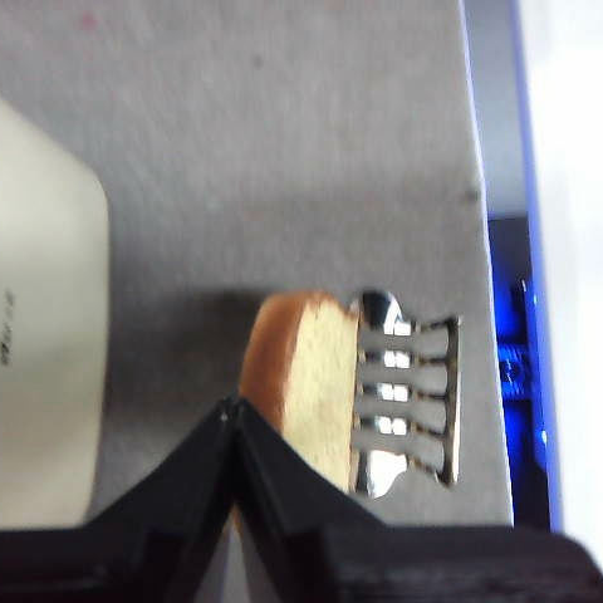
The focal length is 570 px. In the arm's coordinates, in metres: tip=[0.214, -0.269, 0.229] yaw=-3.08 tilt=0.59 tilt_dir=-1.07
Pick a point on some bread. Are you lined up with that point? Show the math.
Bread: pixel (297, 376)
Where the gripper would land: (311, 421)
Error right in the picture ~ -0.002 m
Error up in the picture ~ 0.017 m
Picture right, in the arm's axes = (cos(yaw), sin(yaw)) = (cos(-3.08), sin(-3.08)) = (-0.998, -0.062)
Picture up, in the arm's axes = (-sin(yaw), cos(yaw)) = (0.062, -0.998)
Move = error right * picture right + error up * picture up = -0.002 * (-0.998, -0.062) + 0.017 * (0.062, -0.998) = (0.003, -0.017) m
New position = tip + move = (0.214, -0.269) + (0.003, -0.017) = (0.217, -0.286) m
Distance to move = sqrt(0.003**2 + (-0.017)**2) = 0.017 m
Lined up (within 0.02 m)? 0.017 < 0.02, so yes
